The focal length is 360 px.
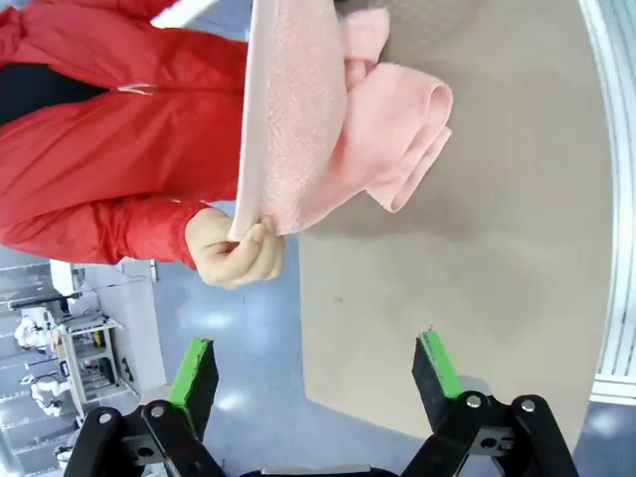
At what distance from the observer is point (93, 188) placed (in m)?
0.508

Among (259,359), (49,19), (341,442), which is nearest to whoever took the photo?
(49,19)

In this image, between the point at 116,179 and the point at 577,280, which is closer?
the point at 577,280

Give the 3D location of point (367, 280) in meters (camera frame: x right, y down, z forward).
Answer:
(0.093, 0.069, 0.670)

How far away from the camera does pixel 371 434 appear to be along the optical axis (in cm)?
178.5

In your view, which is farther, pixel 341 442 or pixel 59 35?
pixel 341 442

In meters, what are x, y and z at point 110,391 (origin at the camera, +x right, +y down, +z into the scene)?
(-2.955, 2.101, 4.270)

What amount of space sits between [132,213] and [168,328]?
2.988 m

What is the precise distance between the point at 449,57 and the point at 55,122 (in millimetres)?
645

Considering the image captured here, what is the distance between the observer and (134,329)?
3665 millimetres

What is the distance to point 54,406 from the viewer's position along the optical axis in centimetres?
384.8

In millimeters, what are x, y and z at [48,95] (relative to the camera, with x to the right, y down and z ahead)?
(-431, -237, 426)

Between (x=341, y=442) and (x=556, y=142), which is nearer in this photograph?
(x=556, y=142)

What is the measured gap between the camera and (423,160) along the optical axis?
576 mm

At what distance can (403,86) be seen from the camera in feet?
1.819

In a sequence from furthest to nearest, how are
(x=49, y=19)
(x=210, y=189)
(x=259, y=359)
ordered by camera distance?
(x=259, y=359)
(x=210, y=189)
(x=49, y=19)

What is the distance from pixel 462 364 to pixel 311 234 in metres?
0.392

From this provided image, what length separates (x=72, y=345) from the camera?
3758 mm

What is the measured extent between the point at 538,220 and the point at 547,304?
5.05 inches

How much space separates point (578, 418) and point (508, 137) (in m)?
0.466

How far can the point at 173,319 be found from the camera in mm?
3067

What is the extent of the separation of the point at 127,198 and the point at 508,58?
2.206 ft

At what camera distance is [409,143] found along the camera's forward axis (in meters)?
0.560
